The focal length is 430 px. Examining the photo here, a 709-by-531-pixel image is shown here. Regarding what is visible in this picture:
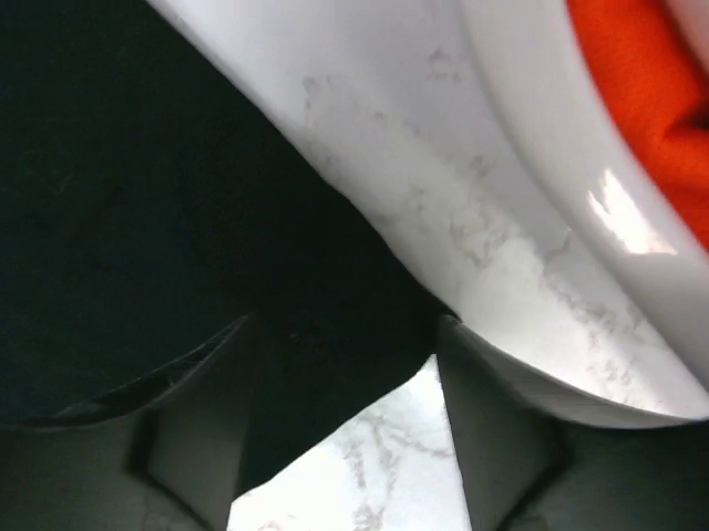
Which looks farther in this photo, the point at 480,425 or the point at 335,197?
the point at 335,197

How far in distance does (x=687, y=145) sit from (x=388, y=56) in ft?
0.29

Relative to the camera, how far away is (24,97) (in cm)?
15.3

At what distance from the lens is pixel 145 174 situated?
15.4 cm

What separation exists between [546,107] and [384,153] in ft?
0.16

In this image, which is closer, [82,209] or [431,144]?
[431,144]

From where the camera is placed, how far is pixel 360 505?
18.4 cm

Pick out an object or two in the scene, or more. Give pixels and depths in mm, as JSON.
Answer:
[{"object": "black t-shirt", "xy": [133, 221], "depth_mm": 161}, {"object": "orange t-shirt", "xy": [654, 100], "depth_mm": 117}]

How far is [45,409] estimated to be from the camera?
7.63 inches

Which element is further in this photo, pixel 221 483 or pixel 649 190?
pixel 649 190

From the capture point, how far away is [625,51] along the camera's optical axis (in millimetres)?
116

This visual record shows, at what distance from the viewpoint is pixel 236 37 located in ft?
0.45

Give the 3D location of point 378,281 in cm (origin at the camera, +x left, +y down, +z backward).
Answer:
(-0.9, 0.5, -15.2)

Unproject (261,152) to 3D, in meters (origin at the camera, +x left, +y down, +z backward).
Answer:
(0.030, -0.039, -0.145)

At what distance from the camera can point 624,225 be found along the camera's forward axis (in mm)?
131

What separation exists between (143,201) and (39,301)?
6.9 cm

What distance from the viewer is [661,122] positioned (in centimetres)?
11.8

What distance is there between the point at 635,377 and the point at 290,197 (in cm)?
13.4
